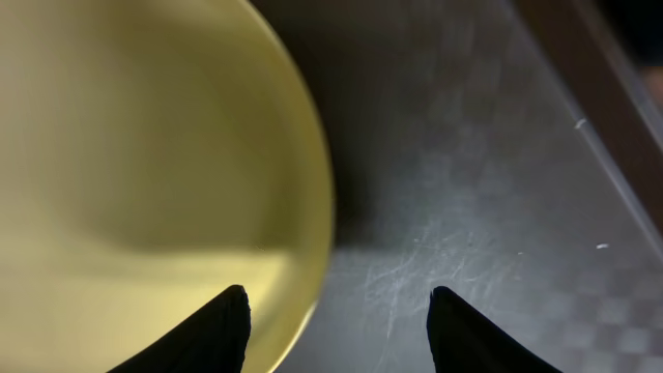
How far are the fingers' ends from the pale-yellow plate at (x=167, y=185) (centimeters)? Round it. It's 8 cm.
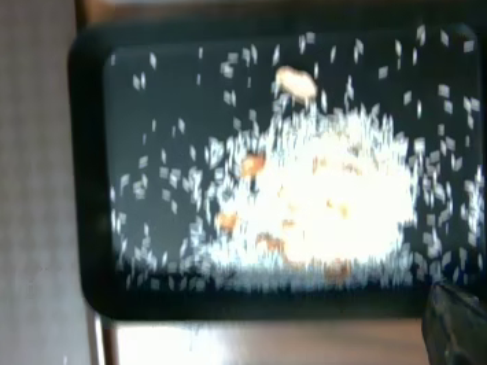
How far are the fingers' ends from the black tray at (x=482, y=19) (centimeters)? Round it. It's 28 cm.
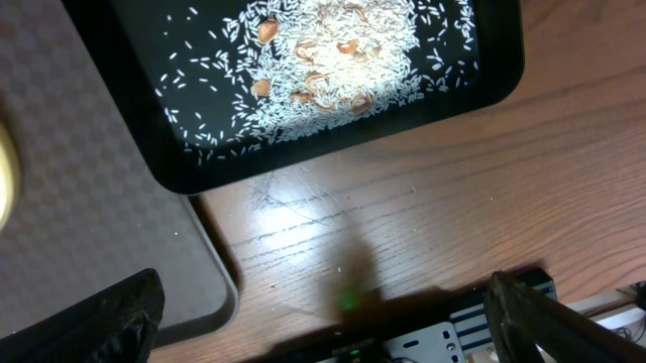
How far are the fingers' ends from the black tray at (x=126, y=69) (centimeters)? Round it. It's 23 cm.
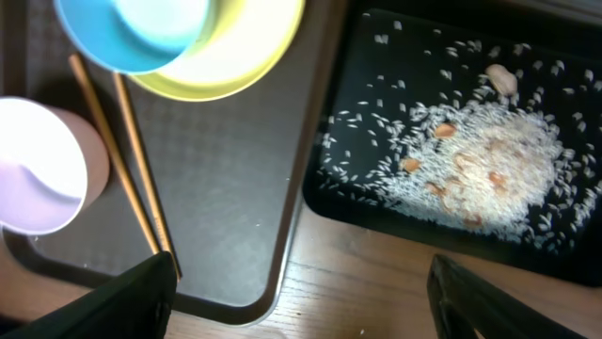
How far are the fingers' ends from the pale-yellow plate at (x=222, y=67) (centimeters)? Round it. It's 23 cm.
